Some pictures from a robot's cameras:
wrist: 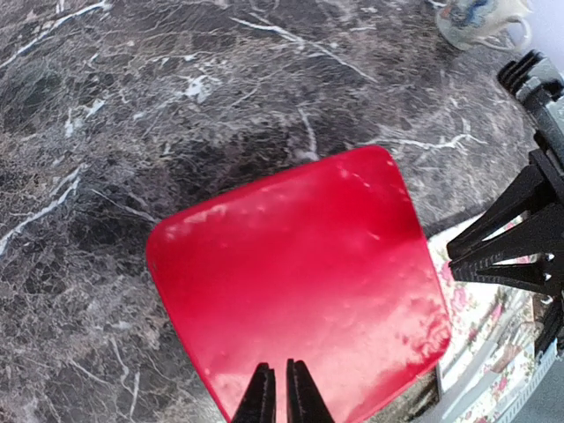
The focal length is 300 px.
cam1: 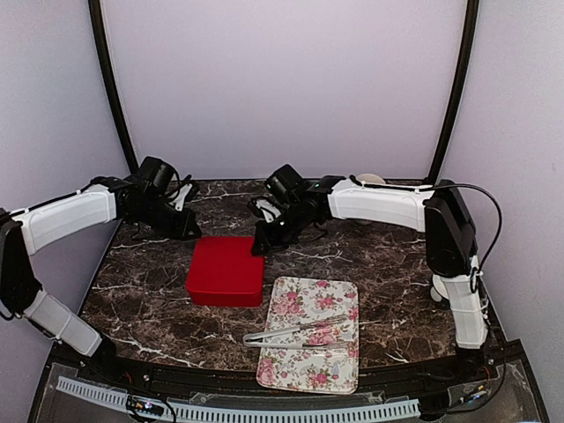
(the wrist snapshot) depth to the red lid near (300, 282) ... 17.9 cm
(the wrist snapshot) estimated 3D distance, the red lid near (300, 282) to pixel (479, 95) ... 41.1 cm
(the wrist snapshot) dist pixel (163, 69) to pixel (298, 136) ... 13.7 cm
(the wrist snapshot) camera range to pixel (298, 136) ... 26.3 cm
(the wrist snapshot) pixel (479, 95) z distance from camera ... 36.1 cm
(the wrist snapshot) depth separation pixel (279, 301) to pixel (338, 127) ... 10.2 cm
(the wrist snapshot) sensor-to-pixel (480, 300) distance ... 29.8 cm
